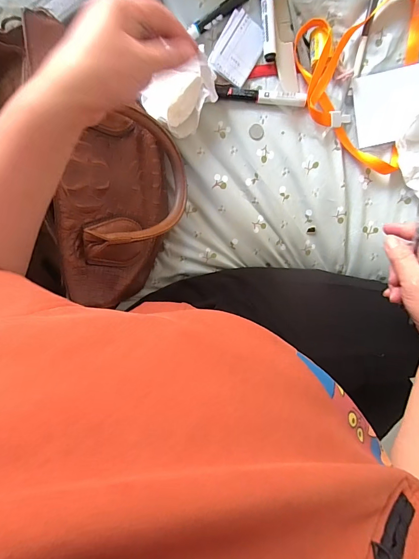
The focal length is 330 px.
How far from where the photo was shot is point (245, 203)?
0.480 metres

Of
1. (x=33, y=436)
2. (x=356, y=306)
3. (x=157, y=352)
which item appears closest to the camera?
(x=33, y=436)

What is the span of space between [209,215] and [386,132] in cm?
26.5

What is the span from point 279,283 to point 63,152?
290 millimetres

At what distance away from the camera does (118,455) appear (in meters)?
0.126

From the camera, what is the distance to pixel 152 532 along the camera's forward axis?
0.336 ft

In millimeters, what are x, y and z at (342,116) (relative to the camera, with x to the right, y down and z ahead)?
(181, -223, 450)

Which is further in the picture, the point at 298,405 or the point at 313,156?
the point at 313,156

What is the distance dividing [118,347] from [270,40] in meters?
0.449

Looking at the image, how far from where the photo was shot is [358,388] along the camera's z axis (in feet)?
1.390

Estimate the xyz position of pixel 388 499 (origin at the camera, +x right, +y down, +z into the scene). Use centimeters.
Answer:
(10.6, 13.0, 19.3)

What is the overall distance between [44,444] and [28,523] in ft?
0.104

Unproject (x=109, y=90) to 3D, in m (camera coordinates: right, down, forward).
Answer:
(-0.078, -0.148, 0.260)

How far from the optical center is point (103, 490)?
10.4 centimetres

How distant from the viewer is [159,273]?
1.674 ft

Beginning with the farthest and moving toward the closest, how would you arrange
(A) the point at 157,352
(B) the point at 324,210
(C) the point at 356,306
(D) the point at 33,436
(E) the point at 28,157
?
(B) the point at 324,210 > (C) the point at 356,306 > (E) the point at 28,157 > (A) the point at 157,352 > (D) the point at 33,436

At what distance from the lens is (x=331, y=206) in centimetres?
47.2

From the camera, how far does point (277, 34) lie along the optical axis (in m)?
0.438

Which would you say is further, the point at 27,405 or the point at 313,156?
the point at 313,156

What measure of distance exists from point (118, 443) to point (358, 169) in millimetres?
465

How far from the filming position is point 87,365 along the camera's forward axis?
0.156 metres

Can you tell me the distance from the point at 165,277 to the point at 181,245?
0.181ft

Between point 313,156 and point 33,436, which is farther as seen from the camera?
point 313,156
